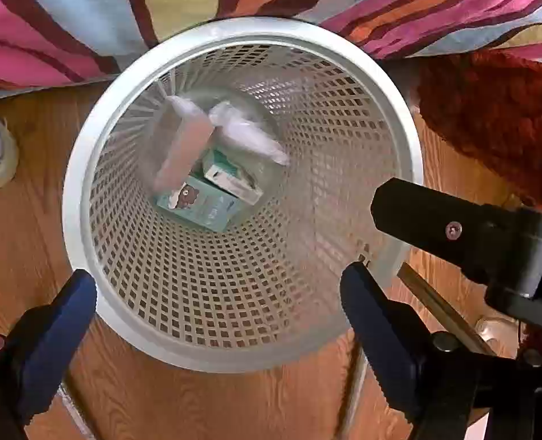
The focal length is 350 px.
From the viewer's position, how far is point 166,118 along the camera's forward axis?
0.343m

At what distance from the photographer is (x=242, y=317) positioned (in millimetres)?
297

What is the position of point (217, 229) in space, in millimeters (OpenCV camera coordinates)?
(-61, 11, 396)

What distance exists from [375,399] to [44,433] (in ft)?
2.172

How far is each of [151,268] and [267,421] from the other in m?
0.468

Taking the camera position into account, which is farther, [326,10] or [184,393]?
[184,393]

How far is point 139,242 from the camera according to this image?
297 millimetres

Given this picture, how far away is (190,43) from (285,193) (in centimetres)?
25.6

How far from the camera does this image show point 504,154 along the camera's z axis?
0.258 meters

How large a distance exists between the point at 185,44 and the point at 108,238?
14.5 cm

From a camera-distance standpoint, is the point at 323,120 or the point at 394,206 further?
the point at 323,120

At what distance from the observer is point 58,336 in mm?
78

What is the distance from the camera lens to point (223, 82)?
0.353 metres

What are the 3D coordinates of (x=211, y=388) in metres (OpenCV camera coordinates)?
(-0.089, 0.281, 0.532)

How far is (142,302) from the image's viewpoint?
24.7 cm

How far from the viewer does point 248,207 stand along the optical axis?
0.430 meters

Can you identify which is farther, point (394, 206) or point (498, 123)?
point (498, 123)

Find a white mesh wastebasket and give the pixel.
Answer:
[79, 177]
